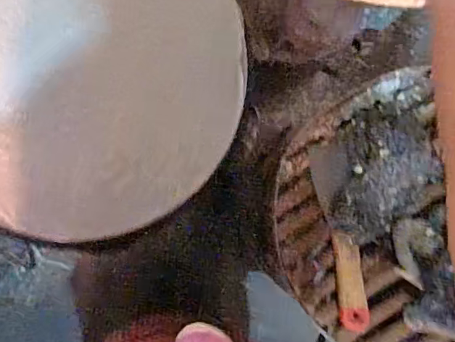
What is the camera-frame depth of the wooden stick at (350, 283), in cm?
57.4
